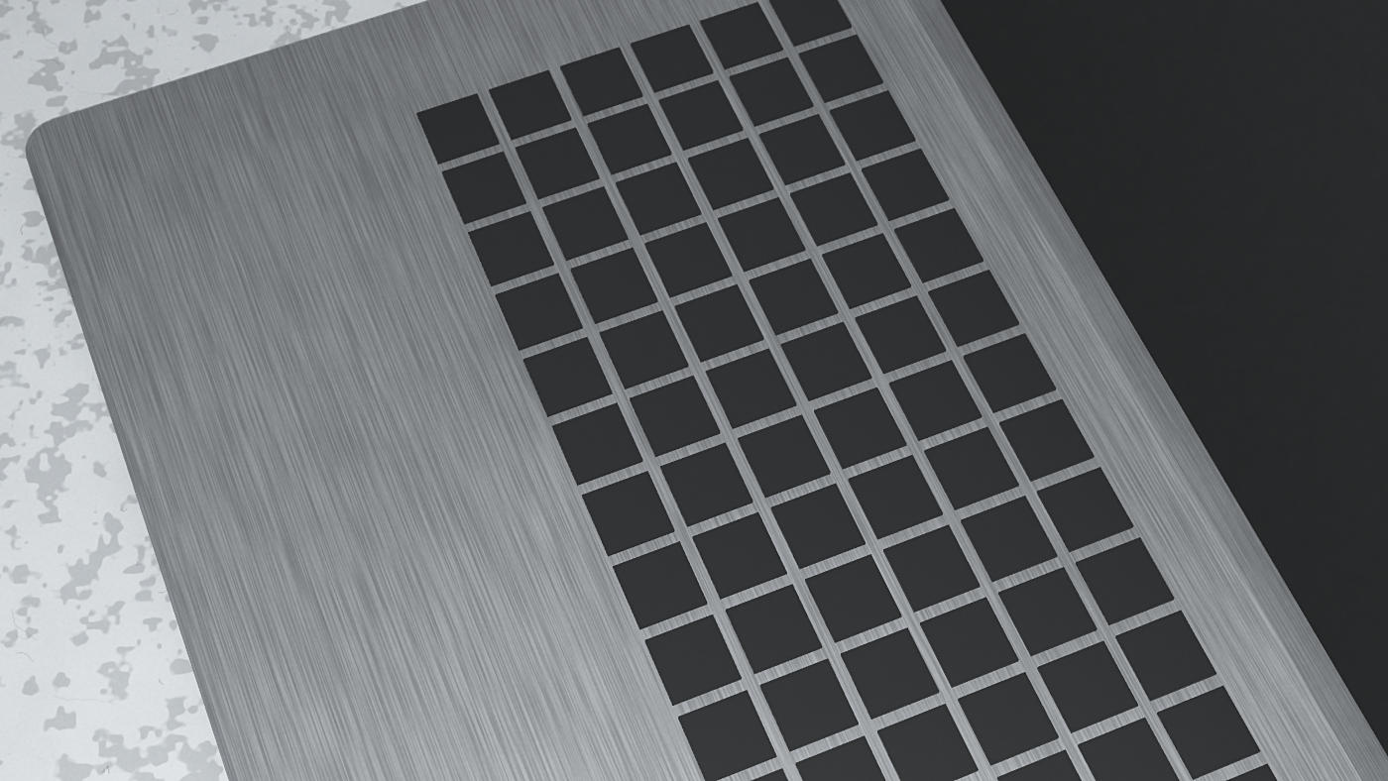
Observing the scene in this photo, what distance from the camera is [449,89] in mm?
557

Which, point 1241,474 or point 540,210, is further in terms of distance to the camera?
point 540,210

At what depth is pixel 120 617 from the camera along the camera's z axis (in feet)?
1.64

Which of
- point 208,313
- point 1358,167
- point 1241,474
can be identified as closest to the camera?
point 1358,167

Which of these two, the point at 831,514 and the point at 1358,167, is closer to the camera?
the point at 1358,167

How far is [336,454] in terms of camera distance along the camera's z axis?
507mm

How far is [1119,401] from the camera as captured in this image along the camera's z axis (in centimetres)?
51.4

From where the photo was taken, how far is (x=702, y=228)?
53.6cm

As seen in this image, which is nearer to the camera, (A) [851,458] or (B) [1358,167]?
(B) [1358,167]

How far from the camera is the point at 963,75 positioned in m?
0.56

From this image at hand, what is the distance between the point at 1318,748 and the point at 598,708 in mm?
153

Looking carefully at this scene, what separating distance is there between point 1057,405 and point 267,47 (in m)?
0.23

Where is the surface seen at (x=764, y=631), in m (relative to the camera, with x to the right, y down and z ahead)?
(0.015, 0.052, 0.485)

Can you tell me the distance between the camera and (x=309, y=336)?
1.713 ft

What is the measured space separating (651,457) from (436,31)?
0.439ft

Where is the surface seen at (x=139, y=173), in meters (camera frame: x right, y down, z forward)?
(-0.135, -0.053, 0.544)

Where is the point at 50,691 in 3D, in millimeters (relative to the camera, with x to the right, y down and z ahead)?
(-142, 66, 492)

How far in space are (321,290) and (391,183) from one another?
0.03 meters

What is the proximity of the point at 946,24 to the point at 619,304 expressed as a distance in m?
0.11

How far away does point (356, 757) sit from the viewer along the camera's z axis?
1.548ft

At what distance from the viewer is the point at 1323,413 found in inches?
18.53

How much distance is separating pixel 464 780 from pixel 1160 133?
210mm

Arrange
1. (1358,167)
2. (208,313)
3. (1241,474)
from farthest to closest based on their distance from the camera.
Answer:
(208,313), (1241,474), (1358,167)
